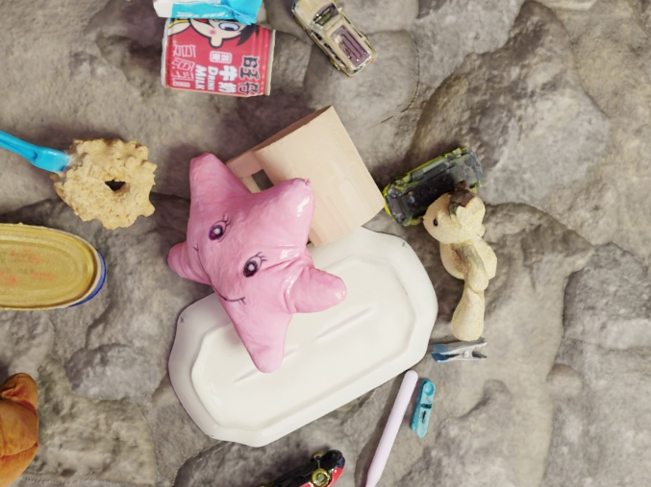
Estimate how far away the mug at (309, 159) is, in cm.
81.1
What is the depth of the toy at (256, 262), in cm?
77.4
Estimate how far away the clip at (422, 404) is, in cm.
88.0
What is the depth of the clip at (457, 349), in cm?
87.9
